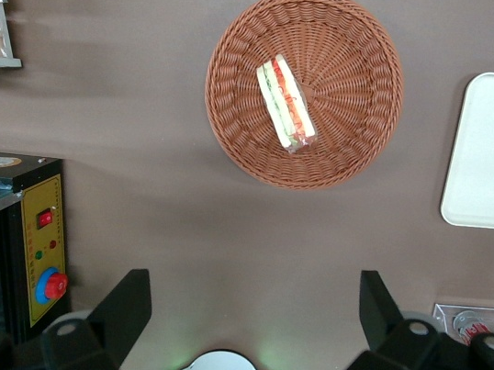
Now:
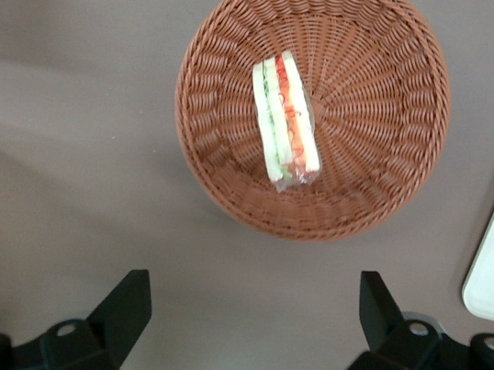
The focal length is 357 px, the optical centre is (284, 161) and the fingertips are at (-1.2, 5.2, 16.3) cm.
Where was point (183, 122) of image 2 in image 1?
[214, 118]
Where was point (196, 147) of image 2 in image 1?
[226, 135]
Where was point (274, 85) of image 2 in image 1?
[274, 81]
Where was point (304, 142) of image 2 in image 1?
[301, 118]
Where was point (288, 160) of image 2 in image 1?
[293, 131]
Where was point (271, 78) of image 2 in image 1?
[271, 76]
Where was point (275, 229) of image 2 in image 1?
[293, 183]
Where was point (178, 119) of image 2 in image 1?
[210, 117]
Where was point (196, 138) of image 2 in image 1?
[225, 128]
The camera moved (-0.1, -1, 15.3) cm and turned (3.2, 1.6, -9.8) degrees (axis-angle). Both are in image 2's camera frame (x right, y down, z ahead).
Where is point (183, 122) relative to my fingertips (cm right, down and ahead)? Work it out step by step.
Match in image 1: (214, 118)
Lens distortion: small
Without the rotation = (214, 118) rotated by (-3.2, -1.6, 9.8) degrees = (211, 126)
Parallax in x = 211 - 183 = 28 px
Pixels from centre = 211 - 284 = -73 px
Depth = (focal length * move right - pixels from centre * move ahead) / parallax = (357 * (-0.1) - (-73) * 15.3) / 28 = (-35.7 - (-1116.9)) / 28 = 1081.2 / 28 = 38.6 cm
Right of the camera = (x - centre x) * depth / focal length = (183 - 284) * 38.6 / 357 = -10.9 cm
Down from the camera = (y - centre y) * depth / focal length = (122 - 161) * 38.6 / 357 = -4.2 cm
From the fingertips = (right, down, depth) - fingertips = (-10.9, -4.2, 38.6) - (-1.2, 5.2, 16.3) = (-9.7, -9.4, 22.3) cm
Between the fingers? no
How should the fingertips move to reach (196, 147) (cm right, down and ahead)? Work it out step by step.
Match in image 1: (226, 135)
Lens distortion: small
Without the rotation = (226, 135) rotated by (-3.2, -1.6, 9.8) degrees = (220, 144)
Parallax in x = 220 - 196 = 24 px
Pixels from centre = 220 - 284 = -64 px
Depth = (focal length * move right - pixels from centre * move ahead) / parallax = (357 * (-0.1) - (-64) * 15.3) / 24 = (-35.7 - (-979.2)) / 24 = 943.5 / 24 = 39.3 cm
Right of the camera = (x - centre x) * depth / focal length = (196 - 284) * 39.3 / 357 = -9.7 cm
Down from the camera = (y - centre y) * depth / focal length = (147 - 161) * 39.3 / 357 = -1.5 cm
From the fingertips = (right, down, depth) - fingertips = (-9.7, -1.5, 39.3) - (-1.2, 5.2, 16.3) = (-8.5, -6.7, 23.0) cm
Between the fingers? no
